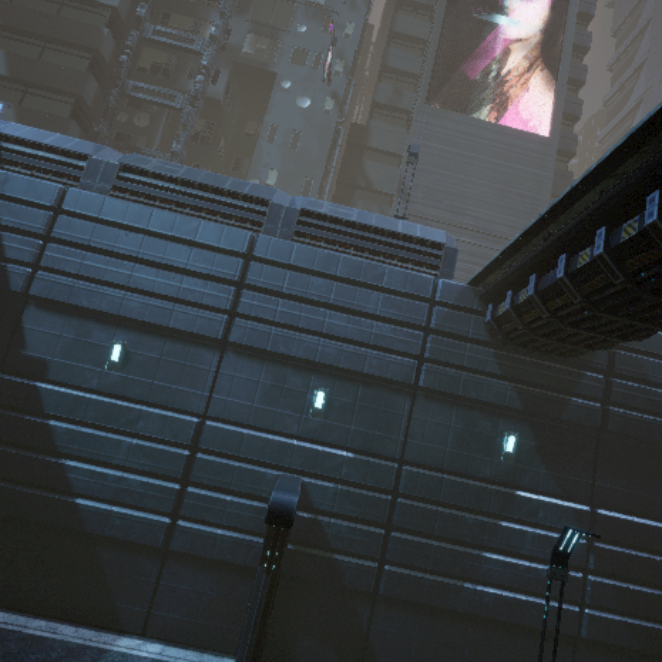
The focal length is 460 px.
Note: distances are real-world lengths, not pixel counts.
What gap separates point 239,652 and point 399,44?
37.4 m

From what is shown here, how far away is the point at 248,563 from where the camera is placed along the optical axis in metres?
12.5

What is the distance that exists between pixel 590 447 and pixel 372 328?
7.80m

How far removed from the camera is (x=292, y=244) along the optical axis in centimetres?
1458

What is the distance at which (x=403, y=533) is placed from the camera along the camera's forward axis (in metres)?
13.1

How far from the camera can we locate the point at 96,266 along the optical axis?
14.1 meters

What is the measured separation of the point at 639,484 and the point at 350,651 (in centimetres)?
1005

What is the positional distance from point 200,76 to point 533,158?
20.8 meters

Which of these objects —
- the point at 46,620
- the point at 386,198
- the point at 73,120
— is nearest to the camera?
the point at 46,620

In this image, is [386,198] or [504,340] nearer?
[504,340]

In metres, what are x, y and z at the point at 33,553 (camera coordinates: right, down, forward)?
(-8.07, 6.06, 12.53)

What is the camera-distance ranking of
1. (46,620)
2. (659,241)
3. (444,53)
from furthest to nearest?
1. (444,53)
2. (46,620)
3. (659,241)

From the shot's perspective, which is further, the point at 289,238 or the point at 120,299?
the point at 289,238

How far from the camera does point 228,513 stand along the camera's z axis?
12.8 meters

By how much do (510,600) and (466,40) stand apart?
5455 cm

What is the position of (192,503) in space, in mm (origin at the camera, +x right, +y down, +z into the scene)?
(-3852, 4849, 12791)

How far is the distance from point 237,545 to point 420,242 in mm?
10980

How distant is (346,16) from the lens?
31.7 metres

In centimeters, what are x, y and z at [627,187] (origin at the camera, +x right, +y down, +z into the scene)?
(516, -249, 781)

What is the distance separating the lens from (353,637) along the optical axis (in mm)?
12437

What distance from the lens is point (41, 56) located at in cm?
2678

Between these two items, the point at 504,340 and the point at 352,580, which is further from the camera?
the point at 504,340

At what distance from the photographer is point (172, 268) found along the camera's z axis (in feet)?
46.9
